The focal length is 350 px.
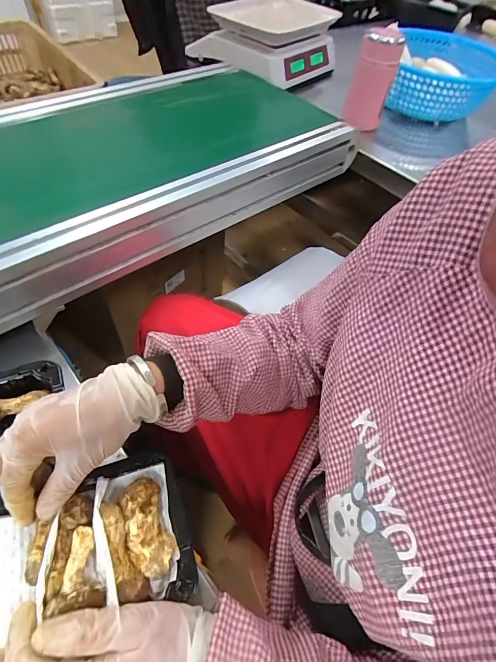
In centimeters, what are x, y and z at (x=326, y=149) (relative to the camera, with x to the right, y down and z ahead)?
(12.7, -29.4, 57.3)

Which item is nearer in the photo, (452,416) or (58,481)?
(452,416)

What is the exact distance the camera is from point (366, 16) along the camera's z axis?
1081 millimetres

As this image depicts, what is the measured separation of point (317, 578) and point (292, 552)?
0.03m

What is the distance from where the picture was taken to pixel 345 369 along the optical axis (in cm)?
28.5

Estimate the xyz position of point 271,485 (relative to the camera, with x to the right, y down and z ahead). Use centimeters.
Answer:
(2.9, 18.7, 43.0)

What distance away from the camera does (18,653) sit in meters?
0.22

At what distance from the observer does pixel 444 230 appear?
0.23 metres

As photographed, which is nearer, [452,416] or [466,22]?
[452,416]

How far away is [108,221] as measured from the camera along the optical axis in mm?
405

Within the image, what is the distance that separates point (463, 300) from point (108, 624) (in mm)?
310

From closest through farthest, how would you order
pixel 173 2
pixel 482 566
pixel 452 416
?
pixel 482 566, pixel 452 416, pixel 173 2

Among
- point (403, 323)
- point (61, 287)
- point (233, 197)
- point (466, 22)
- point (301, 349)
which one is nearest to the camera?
point (403, 323)

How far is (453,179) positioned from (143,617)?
0.36 m

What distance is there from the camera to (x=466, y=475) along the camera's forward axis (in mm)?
211

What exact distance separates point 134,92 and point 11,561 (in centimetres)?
66.9

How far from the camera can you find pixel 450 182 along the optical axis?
0.778 ft

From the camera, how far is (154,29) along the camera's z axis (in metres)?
1.08

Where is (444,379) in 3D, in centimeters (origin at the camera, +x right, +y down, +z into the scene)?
(12.8, 3.2, 23.2)

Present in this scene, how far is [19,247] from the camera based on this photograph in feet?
1.21

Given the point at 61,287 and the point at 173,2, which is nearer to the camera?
the point at 61,287

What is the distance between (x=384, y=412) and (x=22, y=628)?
11.23 inches

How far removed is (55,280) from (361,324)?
1.117ft
